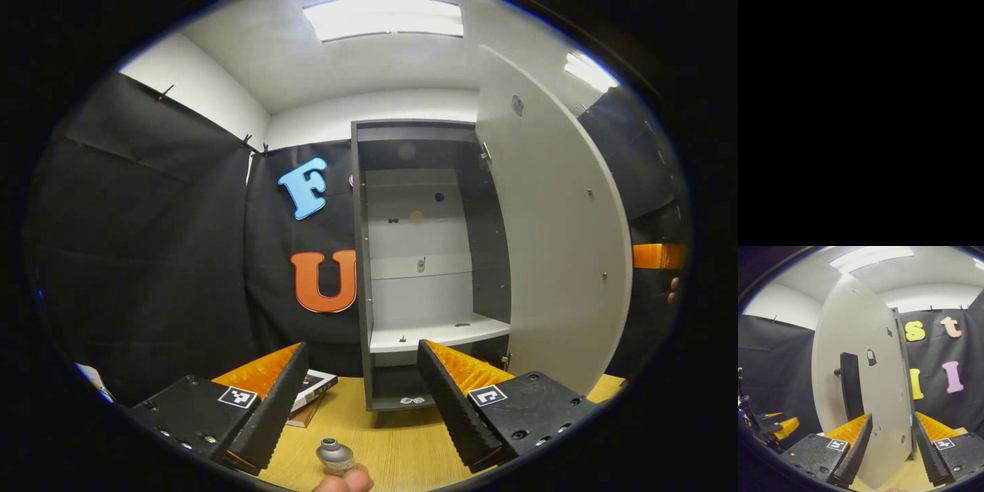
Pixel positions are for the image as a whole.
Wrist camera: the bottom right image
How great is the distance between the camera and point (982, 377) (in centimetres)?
24.2

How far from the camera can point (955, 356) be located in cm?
32.6

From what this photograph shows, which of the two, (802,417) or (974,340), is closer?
(974,340)

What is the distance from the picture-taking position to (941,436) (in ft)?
0.194

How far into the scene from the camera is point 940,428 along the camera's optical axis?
70mm

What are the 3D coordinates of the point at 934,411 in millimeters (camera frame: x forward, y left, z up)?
(347, -289, -202)

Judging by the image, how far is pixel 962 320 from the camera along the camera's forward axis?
312 millimetres

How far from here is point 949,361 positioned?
341 mm

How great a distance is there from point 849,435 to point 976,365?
1.749 ft

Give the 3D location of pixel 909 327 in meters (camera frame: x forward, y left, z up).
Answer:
(0.443, -0.216, 0.226)

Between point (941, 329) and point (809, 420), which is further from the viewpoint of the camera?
point (809, 420)

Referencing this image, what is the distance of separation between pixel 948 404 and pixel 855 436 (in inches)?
17.19

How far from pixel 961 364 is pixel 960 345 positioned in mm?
99

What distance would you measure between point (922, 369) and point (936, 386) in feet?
0.328

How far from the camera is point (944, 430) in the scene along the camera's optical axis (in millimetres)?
63

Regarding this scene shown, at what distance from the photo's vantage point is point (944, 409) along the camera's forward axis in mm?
326
